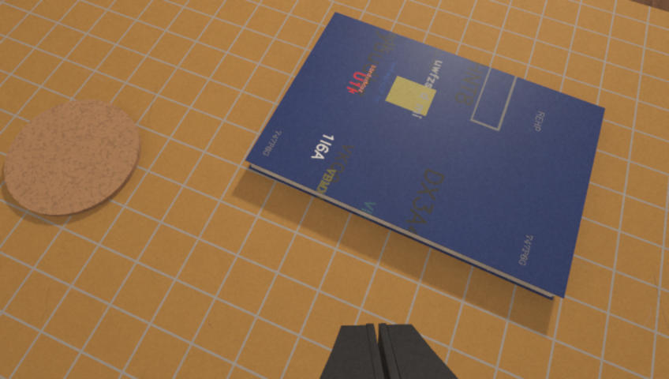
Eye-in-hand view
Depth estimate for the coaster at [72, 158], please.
~26.6 cm.

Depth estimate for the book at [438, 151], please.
~26.3 cm.

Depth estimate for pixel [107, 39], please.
~31.1 cm.

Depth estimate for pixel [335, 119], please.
~27.1 cm.

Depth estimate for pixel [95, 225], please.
~25.2 cm.

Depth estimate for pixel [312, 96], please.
~27.8 cm.

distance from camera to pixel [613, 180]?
~27.1 cm.

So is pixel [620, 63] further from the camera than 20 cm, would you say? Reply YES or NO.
YES.

